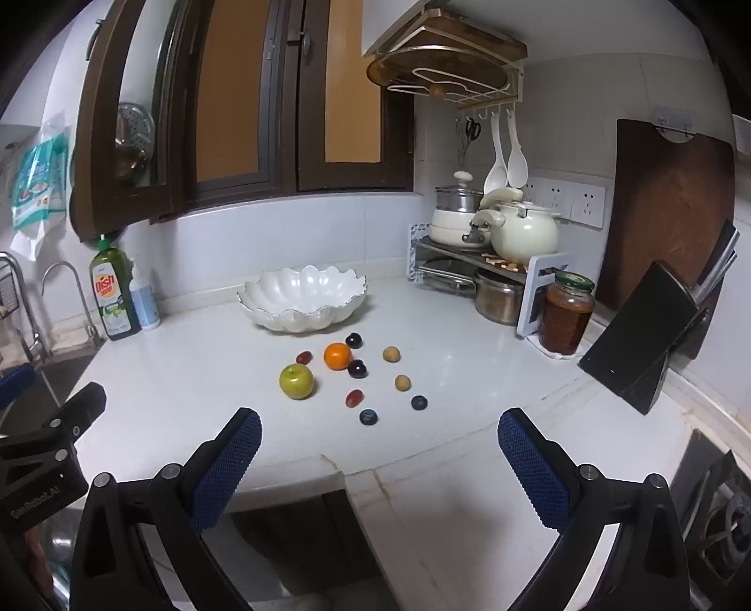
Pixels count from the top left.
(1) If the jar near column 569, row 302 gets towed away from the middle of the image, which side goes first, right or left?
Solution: right
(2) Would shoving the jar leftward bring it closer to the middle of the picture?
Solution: yes
